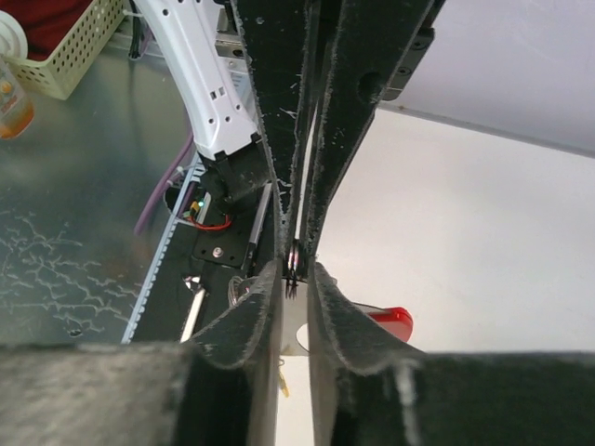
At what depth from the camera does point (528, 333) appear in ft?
1.813

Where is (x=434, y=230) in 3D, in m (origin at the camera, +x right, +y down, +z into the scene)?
(0.210, 0.012, 0.611)

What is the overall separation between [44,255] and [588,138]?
3.067 ft

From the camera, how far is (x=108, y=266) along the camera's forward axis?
1.749 feet

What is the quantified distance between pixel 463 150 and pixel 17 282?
27.59 inches

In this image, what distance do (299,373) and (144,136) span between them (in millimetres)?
428

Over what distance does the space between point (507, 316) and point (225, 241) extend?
0.410 meters

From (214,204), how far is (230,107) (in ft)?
0.600

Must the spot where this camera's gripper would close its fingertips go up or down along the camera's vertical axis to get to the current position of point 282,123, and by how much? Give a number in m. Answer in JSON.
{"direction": "up", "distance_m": 0.047}

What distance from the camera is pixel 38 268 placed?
0.522m

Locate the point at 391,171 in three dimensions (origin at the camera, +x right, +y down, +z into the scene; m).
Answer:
(0.154, -0.084, 0.655)

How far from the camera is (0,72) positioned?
53.6 cm

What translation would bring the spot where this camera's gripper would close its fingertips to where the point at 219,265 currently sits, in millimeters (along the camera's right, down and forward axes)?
(-105, 41, 399)

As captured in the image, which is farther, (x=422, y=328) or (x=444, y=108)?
(x=444, y=108)

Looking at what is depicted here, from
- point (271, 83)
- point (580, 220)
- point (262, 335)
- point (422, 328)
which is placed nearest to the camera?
point (262, 335)

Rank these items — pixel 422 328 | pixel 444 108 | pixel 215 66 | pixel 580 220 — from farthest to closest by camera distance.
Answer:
pixel 444 108 → pixel 580 220 → pixel 422 328 → pixel 215 66

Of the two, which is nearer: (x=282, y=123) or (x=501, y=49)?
(x=282, y=123)

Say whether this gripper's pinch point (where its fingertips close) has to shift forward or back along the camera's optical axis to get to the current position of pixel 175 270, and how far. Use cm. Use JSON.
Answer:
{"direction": "forward", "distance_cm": 39.0}

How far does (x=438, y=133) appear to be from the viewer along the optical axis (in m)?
0.700

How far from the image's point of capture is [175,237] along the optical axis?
1.840 ft

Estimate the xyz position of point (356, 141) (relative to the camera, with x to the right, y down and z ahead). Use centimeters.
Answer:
(1.8, -2.5, 12.3)

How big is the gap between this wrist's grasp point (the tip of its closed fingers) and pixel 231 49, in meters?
0.093

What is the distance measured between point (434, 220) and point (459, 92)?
0.265 meters

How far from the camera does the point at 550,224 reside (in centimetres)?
63.7

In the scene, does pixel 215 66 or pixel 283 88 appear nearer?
pixel 283 88

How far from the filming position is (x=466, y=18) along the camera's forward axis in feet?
1.963

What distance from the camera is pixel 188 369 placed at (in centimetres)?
3.2
